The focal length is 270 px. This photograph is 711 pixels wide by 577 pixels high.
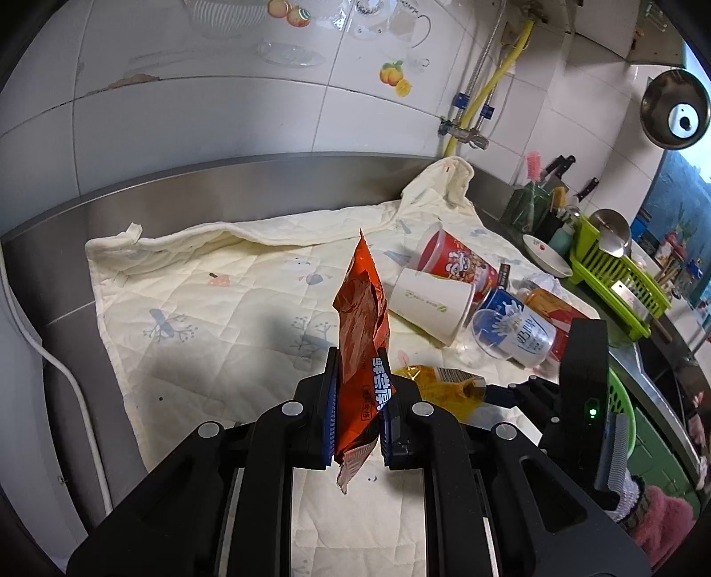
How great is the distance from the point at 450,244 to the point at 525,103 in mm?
686

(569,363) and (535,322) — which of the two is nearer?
(569,363)

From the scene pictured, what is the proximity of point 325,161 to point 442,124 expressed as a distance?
37.4cm

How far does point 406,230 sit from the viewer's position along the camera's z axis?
0.51 m

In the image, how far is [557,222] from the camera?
72.9 centimetres

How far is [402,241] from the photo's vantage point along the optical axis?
0.47 m

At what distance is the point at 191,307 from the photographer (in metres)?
0.25

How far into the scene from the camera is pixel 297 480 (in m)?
0.16

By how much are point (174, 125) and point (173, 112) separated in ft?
0.05

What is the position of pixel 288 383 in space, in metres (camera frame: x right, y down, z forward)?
(-0.060, 0.084, 0.222)

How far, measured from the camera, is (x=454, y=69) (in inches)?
17.67

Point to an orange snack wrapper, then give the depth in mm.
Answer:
(360, 337), 102 mm

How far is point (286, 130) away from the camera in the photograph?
319 mm

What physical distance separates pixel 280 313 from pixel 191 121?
240mm

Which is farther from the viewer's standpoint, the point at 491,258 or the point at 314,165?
the point at 491,258

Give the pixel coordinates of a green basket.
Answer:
[625, 408]

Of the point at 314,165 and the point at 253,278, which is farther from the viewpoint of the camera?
the point at 314,165

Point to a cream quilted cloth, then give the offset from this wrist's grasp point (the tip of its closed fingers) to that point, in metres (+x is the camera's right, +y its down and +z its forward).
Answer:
(221, 310), offset (-0.139, -0.010, 0.127)

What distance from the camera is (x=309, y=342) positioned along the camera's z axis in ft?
0.86

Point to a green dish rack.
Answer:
(617,275)

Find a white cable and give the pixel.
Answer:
(80, 393)

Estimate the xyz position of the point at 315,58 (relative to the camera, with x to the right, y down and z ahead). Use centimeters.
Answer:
(-5.6, -30.0, 26.3)
